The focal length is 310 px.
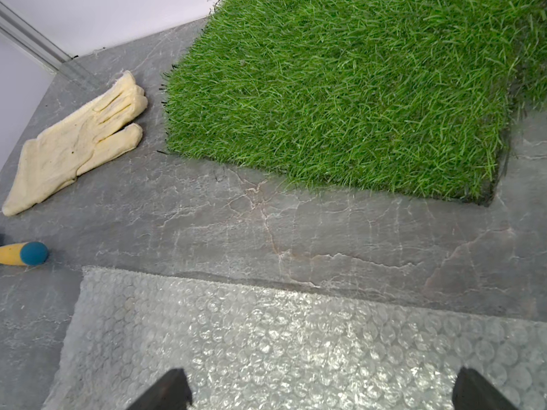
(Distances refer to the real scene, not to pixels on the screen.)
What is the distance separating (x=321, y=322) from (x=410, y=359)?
0.059 m

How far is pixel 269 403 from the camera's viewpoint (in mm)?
197

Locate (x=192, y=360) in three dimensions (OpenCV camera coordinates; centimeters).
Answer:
(-5.9, 11.0, 24.0)

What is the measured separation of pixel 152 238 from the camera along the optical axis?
1.053 feet

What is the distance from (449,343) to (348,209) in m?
0.104

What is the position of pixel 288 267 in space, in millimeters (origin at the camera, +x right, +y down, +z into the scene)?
(13, 44, 229)

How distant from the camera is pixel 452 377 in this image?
15.1 cm

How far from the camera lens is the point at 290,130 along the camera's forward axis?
9.97 inches

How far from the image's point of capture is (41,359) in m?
0.331

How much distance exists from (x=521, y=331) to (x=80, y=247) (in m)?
0.414

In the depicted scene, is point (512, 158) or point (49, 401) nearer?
point (512, 158)

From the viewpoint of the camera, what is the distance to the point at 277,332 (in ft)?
0.701

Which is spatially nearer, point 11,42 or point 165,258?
point 165,258

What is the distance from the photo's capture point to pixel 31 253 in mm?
386

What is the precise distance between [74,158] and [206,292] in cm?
31.5

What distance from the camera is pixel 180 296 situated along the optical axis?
271mm

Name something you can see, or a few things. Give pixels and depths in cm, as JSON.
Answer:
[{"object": "bubble wrap", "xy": [304, 351], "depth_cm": 19.9}]

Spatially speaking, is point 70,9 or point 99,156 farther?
point 70,9
